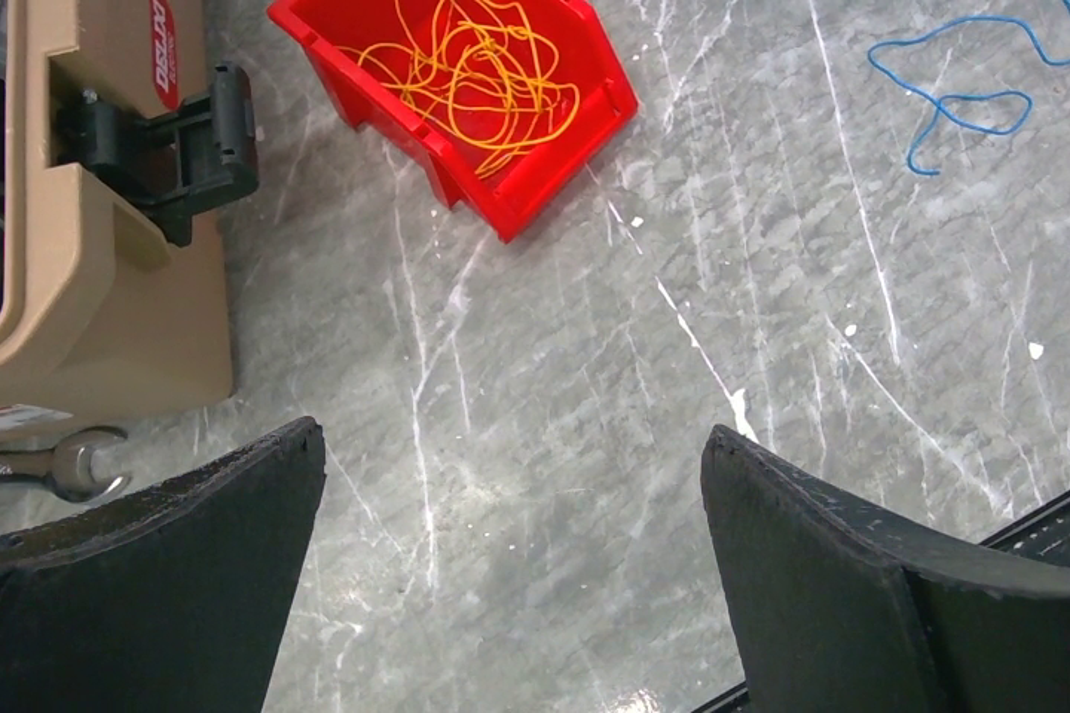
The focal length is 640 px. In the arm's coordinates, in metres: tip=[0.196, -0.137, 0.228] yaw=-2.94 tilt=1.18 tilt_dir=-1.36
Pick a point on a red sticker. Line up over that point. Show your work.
Red sticker: pixel (167, 55)
Going straight down, the gripper lands at: (535, 503)
Gap right in the image ≈ -0.215 m
Gap up in the image ≈ 0.244 m
Image right, in the arm's axes = (cos(yaw), sin(yaw)) = (cos(-2.94), sin(-2.94)) = (-0.980, -0.200)
Image up, in the arm's axes = (-sin(yaw), cos(yaw)) = (0.200, -0.980)
Move = gap right × image right + gap up × image up = -0.215 × (-0.980, -0.200) + 0.244 × (0.200, -0.980) = (0.260, -0.196) m
Target = tip + move = (0.196, -0.137) + (0.260, -0.196) = (0.456, -0.333) m
Distance to move = √(0.260² + (-0.196)²) = 0.326 m
Lined up before moving (within 0.02 m)? 0.326 ≥ 0.02, so no
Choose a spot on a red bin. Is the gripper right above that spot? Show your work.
Red bin: pixel (495, 199)
Going straight down, the gripper lands at: (535, 503)
Gap right in the image ≈ -0.023 m
Gap up in the image ≈ 0.160 m
Image right, in the arm's axes = (cos(yaw), sin(yaw)) = (cos(-2.94), sin(-2.94)) = (-0.980, -0.200)
Image up, in the arm's axes = (-sin(yaw), cos(yaw)) = (0.200, -0.980)
Move = gap right × image right + gap up × image up = -0.023 × (-0.980, -0.200) + 0.160 × (0.200, -0.980) = (0.055, -0.152) m
Target = tip + move = (0.196, -0.137) + (0.055, -0.152) = (0.251, -0.289) m
Distance to move = √(0.055² + (-0.152)²) = 0.162 m
Lined up (within 0.02 m)? 0.162 ≥ 0.02, so no
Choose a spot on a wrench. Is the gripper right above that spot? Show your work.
Wrench: pixel (52, 468)
Going straight down, the gripper lands at: (535, 503)
Gap right in the image ≈ -0.283 m
Gap up in the image ≈ 0.016 m
Image right, in the arm's axes = (cos(yaw), sin(yaw)) = (cos(-2.94), sin(-2.94)) = (-0.980, -0.200)
Image up, in the arm's axes = (-sin(yaw), cos(yaw)) = (0.200, -0.980)
Move = gap right × image right + gap up × image up = -0.283 × (-0.980, -0.200) + 0.016 × (0.200, -0.980) = (0.281, 0.041) m
Target = tip + move = (0.196, -0.137) + (0.281, 0.041) = (0.477, -0.096) m
Distance to move = √(0.281² + 0.041²) = 0.284 m
Lined up (within 0.02 m)? 0.284 ≥ 0.02, so no
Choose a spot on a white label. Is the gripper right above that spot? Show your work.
White label: pixel (5, 419)
Going straight down, the gripper lands at: (535, 503)
Gap right in the image ≈ -0.269 m
Gap up in the image ≈ 0.033 m
Image right, in the arm's axes = (cos(yaw), sin(yaw)) = (cos(-2.94), sin(-2.94)) = (-0.980, -0.200)
Image up, in the arm's axes = (-sin(yaw), cos(yaw)) = (0.200, -0.980)
Move = gap right × image right + gap up × image up = -0.269 × (-0.980, -0.200) + 0.033 × (0.200, -0.980) = (0.270, 0.021) m
Target = tip + move = (0.196, -0.137) + (0.270, 0.021) = (0.466, -0.116) m
Distance to move = √(0.270² + 0.021²) = 0.271 m
Lined up (within 0.02 m)? 0.271 ≥ 0.02, so no
